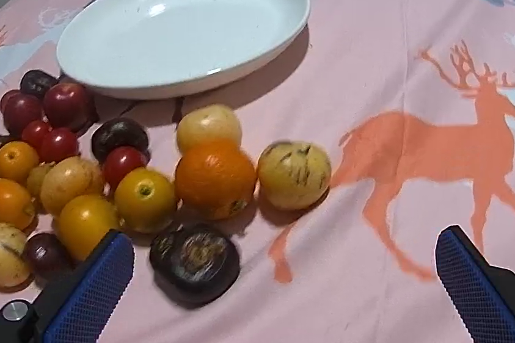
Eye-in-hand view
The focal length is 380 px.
Input: For someone standing behind the camera and looking the same way, is the white plate at (x=174, y=33) to their left or right?
Output: left
Input: For someone facing the lens head-on, which arm, right or left, would have to reach across their body to touch the white plate at (x=174, y=33)?
Output: left
